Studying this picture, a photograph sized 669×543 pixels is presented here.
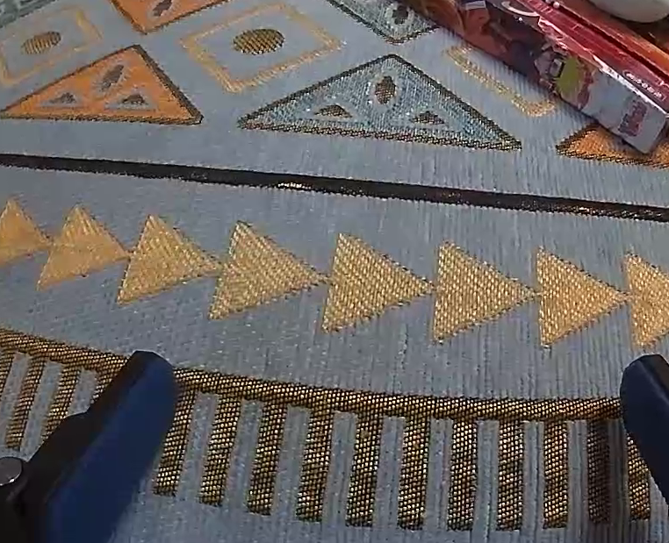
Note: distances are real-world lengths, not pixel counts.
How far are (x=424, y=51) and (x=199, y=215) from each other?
10.0 cm

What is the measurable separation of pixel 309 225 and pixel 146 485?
7.9 cm

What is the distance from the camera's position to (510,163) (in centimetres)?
15.3

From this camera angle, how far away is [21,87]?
17.9 centimetres

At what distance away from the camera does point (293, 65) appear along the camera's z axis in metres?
0.178

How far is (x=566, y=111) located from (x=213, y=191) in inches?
4.63

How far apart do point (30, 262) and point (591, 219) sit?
0.534 feet

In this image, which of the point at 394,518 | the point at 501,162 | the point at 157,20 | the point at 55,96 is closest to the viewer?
the point at 394,518

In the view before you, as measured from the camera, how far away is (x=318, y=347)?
0.127 metres

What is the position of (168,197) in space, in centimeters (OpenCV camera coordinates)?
(-4.8, -2.0, 15.0)

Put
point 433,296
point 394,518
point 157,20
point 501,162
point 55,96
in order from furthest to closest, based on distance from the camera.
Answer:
point 157,20, point 55,96, point 501,162, point 433,296, point 394,518

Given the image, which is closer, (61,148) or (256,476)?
(256,476)

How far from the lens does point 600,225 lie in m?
0.141

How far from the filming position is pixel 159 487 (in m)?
0.110

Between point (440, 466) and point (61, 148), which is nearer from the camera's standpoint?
point (440, 466)

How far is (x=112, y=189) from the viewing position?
0.152m

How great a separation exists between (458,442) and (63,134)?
15.5 centimetres

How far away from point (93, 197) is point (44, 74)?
76mm

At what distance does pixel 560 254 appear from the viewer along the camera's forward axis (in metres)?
0.136

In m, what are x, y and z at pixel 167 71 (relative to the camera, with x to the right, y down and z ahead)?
(-0.062, -0.070, 0.179)

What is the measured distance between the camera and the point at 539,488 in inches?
4.21

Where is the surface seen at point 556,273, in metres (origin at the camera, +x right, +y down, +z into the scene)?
(0.058, 0.001, 0.134)
